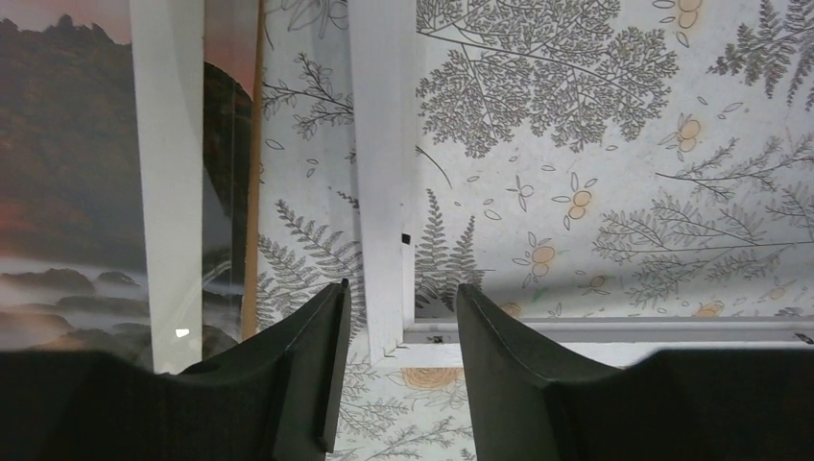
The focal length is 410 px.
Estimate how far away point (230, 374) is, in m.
0.066
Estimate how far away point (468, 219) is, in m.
0.213
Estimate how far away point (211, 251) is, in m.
0.200
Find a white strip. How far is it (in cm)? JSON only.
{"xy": [165, 19], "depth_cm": 15.3}
